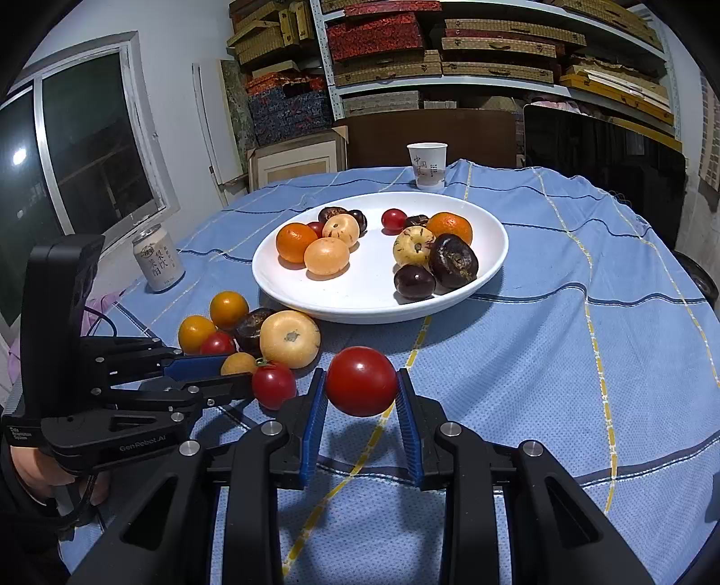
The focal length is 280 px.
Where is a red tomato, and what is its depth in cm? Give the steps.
Location: (361, 380)
Edge pixels: (325, 381), (397, 381)
Size in pixels = 397 − 325 = 72 px
Physical size ≈ 2.9 cm
Distance from the camera = focal length × physical size / size in pixels = 280 × 2.9 / 72 = 11.3 cm
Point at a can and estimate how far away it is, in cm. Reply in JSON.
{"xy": [153, 248], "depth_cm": 30.2}
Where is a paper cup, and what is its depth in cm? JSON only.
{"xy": [426, 155], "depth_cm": 41.7}
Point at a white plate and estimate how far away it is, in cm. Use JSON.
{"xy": [363, 297], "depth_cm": 23.5}
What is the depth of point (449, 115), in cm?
100.2
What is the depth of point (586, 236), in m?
0.254
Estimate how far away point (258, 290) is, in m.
0.287
